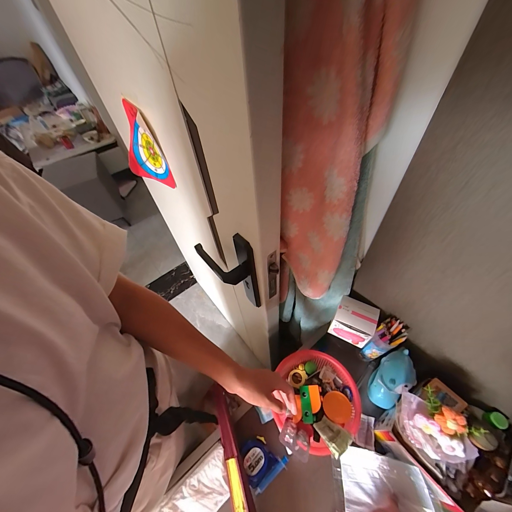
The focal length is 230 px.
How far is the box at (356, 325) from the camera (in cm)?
50.4
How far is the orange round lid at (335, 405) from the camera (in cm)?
46.2
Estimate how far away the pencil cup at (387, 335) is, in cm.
49.3
